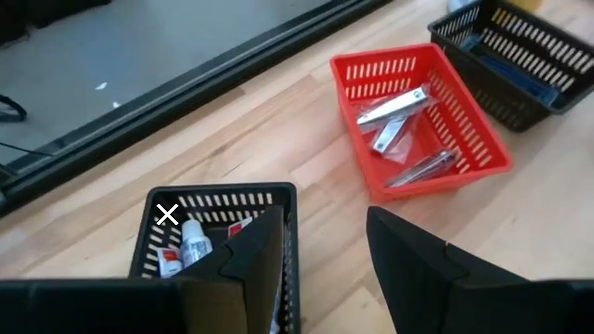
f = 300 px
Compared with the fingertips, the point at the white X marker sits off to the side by 4.5 inches left.
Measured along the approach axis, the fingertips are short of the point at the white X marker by 4.4 inches.
